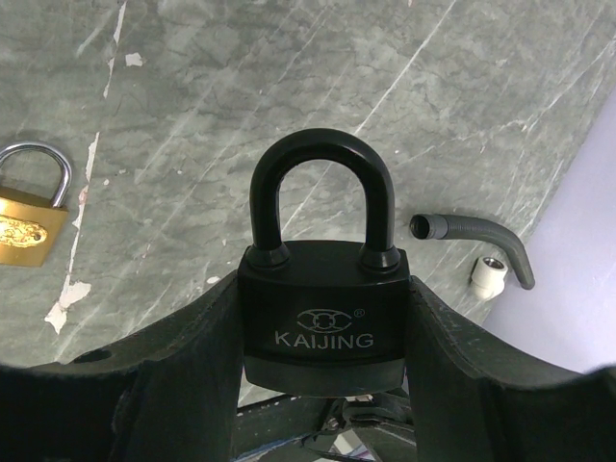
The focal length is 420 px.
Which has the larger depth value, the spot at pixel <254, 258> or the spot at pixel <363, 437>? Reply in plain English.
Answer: The spot at pixel <363, 437> is more distant.
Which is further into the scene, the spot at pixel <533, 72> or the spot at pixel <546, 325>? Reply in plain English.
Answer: The spot at pixel <546, 325> sits farther back.
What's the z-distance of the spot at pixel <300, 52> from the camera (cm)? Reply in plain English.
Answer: The spot at pixel <300, 52> sits about 24.2 cm away.
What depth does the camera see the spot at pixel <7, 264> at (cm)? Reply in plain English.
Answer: Maybe 19.6 cm.
